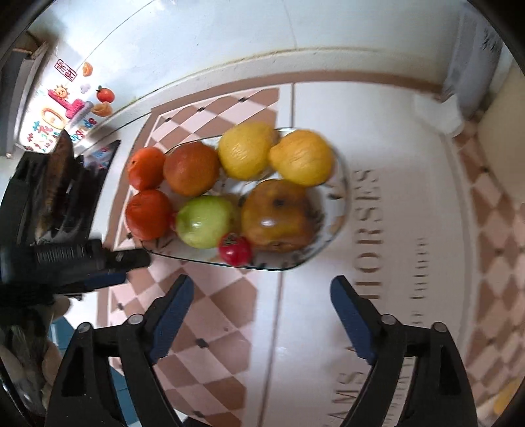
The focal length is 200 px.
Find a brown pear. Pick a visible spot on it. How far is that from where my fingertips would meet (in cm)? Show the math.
Where the fingertips would meet: pixel (262, 278), depth ≈ 12.9 cm
Brown pear: pixel (278, 221), depth ≈ 14.3 cm
Ahead = object depth - fingertip depth = 14.3 - 12.9 = 1.4 cm
Right of the fingertips ≈ 1.1 cm
Down from the fingertips ≈ -3.7 cm
Distance = sqrt(ahead^2 + right^2 + down^2) = sqrt(1.4^2 + 1.1^2 + (-3.7)^2) = 4.1 cm
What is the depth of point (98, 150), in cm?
42.9
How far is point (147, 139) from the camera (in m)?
0.347
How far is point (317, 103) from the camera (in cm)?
25.0
